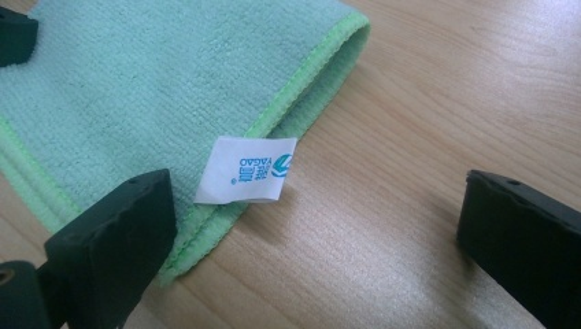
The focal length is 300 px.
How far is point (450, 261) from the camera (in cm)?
9.3
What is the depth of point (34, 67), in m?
0.121
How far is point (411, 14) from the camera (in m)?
0.146
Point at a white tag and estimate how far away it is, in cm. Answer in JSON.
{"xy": [248, 162], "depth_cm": 8.1}
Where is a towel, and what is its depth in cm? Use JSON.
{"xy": [154, 76], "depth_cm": 9.7}
